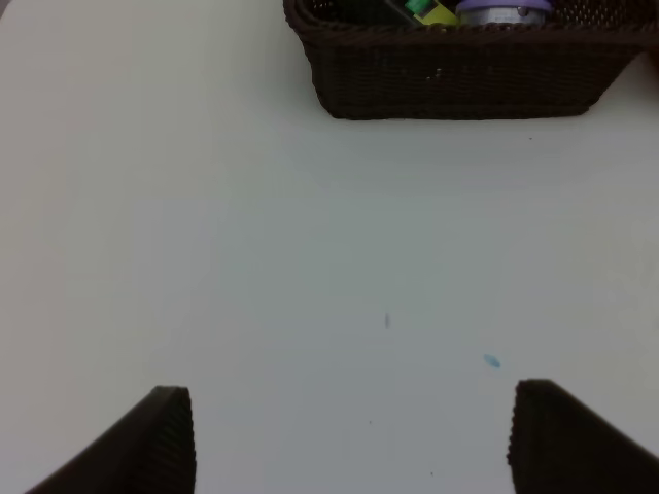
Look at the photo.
The lateral shift required before the jaws line up with the dark basket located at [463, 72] is 10.1 cm right.
In the tool frame, the up-or-down offset from the tool line to the dark basket is 1.1 cm up.
In the gripper's forward direction, the gap from the tips to the dark basket measures 40.6 cm.
